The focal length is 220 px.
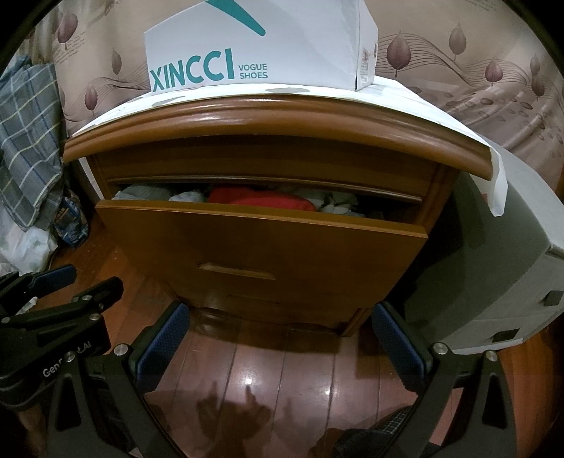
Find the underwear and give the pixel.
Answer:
(261, 201)

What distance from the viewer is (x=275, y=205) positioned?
21.1cm

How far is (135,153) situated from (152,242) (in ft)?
0.38

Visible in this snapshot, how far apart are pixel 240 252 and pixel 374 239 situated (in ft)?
0.45

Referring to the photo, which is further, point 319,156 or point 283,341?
point 283,341

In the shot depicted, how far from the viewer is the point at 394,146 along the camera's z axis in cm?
12.2

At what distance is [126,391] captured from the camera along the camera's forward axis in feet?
0.14

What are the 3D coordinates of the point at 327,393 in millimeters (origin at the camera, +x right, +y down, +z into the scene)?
(104, 345, 390)

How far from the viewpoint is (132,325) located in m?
0.47

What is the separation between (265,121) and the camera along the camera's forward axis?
4.96 inches

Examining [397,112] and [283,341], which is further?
[283,341]

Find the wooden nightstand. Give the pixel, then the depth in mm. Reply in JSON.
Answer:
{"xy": [246, 116], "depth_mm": 126}

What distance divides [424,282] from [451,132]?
1.054ft

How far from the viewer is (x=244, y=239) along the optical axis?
0.21 meters

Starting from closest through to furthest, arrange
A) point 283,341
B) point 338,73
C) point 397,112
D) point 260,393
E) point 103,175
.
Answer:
point 397,112 → point 338,73 → point 103,175 → point 260,393 → point 283,341

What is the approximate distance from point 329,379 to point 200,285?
349mm

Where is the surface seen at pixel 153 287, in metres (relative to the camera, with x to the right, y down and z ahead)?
(-0.381, 0.145, 0.562)

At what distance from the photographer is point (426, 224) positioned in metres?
0.20

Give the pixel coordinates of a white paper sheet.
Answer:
(497, 183)

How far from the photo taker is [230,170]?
19.4 centimetres
